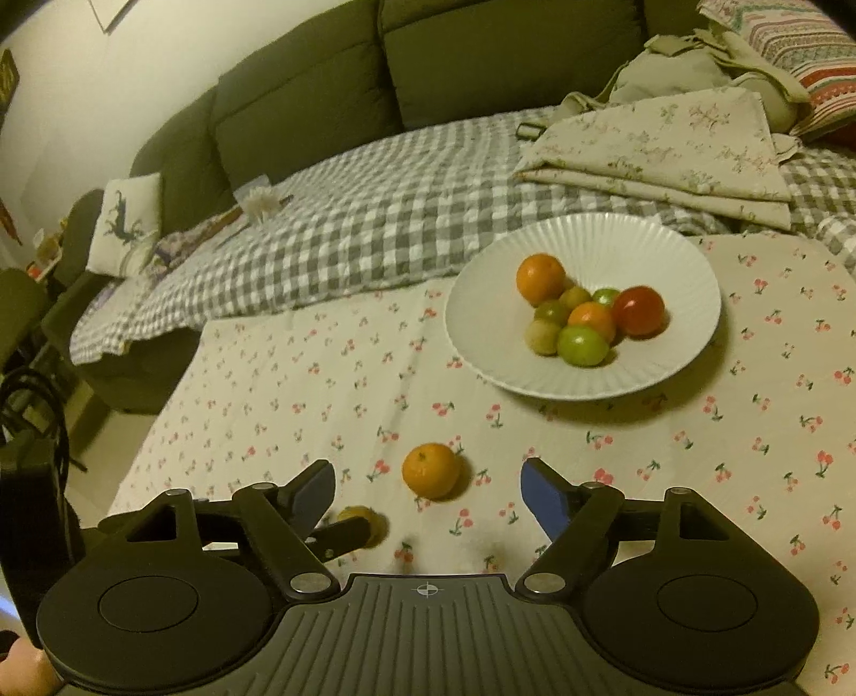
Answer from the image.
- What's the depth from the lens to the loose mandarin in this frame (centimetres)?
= 24.0
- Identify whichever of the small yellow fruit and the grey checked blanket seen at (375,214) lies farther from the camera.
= grey checked blanket
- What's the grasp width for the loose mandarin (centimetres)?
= 3.6
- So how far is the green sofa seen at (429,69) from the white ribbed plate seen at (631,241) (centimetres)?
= 68.2
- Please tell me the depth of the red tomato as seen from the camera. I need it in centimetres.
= 23.8
